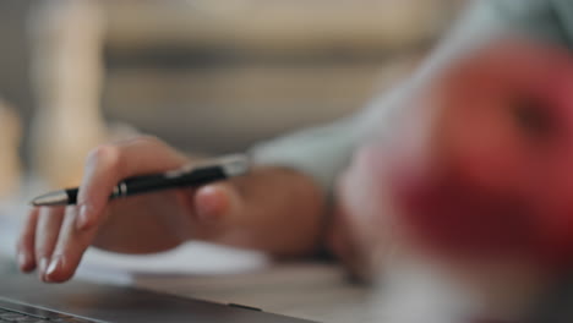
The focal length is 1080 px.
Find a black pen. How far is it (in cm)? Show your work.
Pixel: (161, 181)
Opposite edges: (31, 203), (249, 164)
Span in pixels = sqrt((249 - 31)^2 + (203 - 164)^2) = 221 px
Physical span: about 12.9 cm
Distance = focal length * physical span / span in pixels = 1080 * 12.9 / 221 = 63.0 cm
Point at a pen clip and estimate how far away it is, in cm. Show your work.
Pixel: (222, 162)
Opposite edges: (165, 173), (249, 162)
Span in pixels = sqrt((249 - 165)^2 + (173 - 162)^2) = 85 px
Physical span: about 5.2 cm
Distance = focal length * physical span / span in pixels = 1080 * 5.2 / 85 = 66.1 cm
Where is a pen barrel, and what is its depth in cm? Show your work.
Pixel: (168, 181)
Opposite edges: (114, 190), (224, 173)
Span in pixels = sqrt((224 - 114)^2 + (190 - 173)^2) = 111 px
Physical span: about 6.4 cm
Distance = focal length * physical span / span in pixels = 1080 * 6.4 / 111 = 62.3 cm
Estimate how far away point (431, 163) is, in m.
0.577
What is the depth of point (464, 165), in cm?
56.9
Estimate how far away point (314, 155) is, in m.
0.818
